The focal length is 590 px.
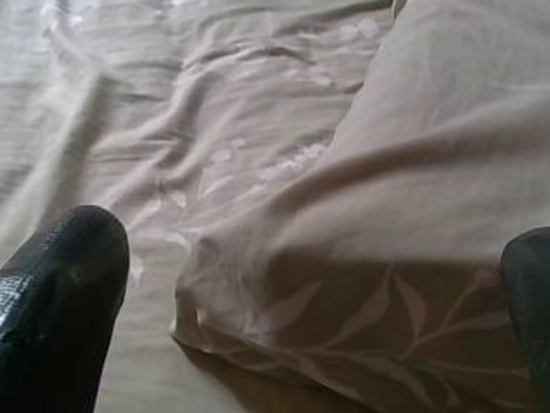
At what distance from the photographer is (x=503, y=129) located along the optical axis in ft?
0.97

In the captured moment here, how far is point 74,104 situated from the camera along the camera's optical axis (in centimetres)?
52.8

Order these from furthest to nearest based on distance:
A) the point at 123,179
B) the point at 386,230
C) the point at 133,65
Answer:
the point at 133,65 > the point at 123,179 > the point at 386,230

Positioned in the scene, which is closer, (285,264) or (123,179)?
(285,264)

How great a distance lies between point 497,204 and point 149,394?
8.13 inches

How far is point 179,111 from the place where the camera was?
51.9cm

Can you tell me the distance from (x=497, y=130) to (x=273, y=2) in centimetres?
41.6

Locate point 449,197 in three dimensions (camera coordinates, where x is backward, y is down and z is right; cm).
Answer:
(-27.0, -0.4, 8.1)

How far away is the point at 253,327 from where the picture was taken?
0.29 metres

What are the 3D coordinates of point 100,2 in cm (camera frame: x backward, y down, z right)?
(-67.0, -23.5, -20.1)

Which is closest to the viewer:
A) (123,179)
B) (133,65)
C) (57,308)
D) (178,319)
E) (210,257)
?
(57,308)

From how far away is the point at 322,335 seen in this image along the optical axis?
27.9 cm

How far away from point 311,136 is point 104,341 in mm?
406

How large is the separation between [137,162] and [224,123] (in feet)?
0.27

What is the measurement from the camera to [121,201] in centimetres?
43.7

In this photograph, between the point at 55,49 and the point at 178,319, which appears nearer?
the point at 178,319

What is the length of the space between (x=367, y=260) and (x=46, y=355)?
208mm

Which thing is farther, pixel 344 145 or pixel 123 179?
pixel 123 179

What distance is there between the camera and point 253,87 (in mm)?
541

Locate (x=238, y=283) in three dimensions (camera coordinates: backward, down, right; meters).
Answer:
(-0.292, 0.039, -0.018)

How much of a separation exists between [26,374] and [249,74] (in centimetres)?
51.6

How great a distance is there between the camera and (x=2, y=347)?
0.201 feet

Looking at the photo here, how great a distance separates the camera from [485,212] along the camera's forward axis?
26.2 cm
